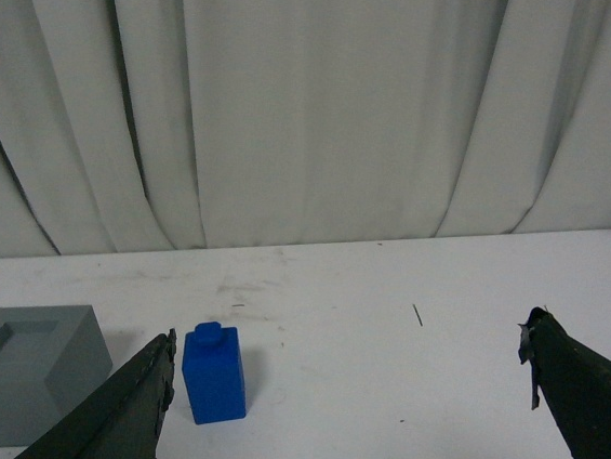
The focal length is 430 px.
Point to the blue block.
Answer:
(215, 377)

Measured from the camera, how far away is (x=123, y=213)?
0.57 m

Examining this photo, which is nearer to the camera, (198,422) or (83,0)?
(198,422)

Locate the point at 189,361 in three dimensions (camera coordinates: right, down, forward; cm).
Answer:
(-9.2, 10.5, 33.8)

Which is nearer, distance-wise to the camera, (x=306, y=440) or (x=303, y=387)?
(x=306, y=440)

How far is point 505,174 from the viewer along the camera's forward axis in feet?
1.89

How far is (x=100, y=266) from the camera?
0.59m

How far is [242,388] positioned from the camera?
361 mm

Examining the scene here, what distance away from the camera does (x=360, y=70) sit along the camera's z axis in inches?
19.28

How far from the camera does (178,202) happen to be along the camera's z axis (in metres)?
0.57

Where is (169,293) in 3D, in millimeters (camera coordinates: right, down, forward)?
(-172, 81, 538)

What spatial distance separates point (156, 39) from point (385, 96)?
26.0 centimetres

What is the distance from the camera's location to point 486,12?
47.6cm

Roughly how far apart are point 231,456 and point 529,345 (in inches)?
12.33

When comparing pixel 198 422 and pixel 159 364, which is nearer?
pixel 159 364

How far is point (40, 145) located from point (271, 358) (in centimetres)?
37.4

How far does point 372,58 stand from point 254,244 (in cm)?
29.8

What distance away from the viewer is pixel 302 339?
0.47 metres
